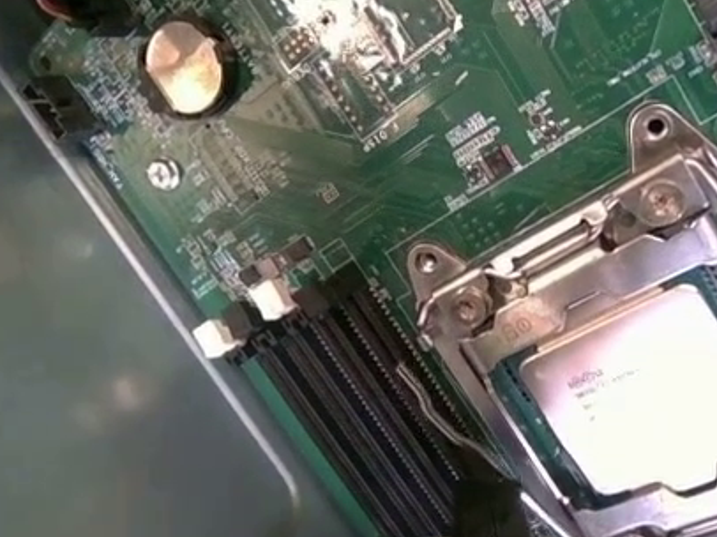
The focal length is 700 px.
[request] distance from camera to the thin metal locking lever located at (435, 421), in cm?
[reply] Roughly 16.8 centimetres.
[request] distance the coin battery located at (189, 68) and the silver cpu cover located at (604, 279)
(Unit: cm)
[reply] Roughly 10.1 centimetres.
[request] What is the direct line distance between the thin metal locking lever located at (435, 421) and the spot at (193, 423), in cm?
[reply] Roughly 5.9 centimetres.
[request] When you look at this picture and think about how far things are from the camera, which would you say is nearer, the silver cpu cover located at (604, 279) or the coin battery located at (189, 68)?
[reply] The silver cpu cover.
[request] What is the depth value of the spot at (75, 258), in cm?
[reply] Roughly 17.0 centimetres.
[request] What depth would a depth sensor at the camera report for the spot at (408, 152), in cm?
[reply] Roughly 15.2 centimetres.
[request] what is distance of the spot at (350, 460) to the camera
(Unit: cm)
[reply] Roughly 17.8 centimetres.
